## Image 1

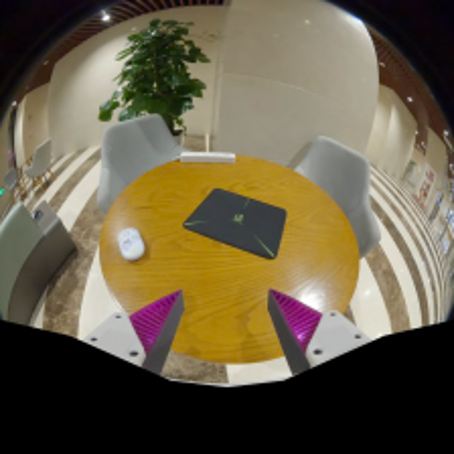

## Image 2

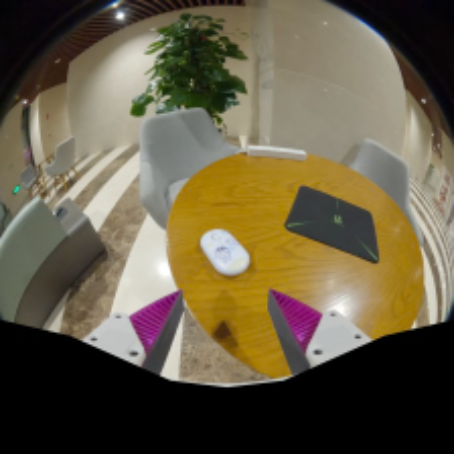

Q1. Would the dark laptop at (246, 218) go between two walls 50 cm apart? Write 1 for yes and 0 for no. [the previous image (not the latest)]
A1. 1

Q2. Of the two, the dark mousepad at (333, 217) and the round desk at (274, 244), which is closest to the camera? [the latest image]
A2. the round desk

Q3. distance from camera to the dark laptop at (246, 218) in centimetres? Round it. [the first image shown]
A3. 49 cm

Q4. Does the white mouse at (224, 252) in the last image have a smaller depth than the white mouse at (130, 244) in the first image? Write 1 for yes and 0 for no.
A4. 1

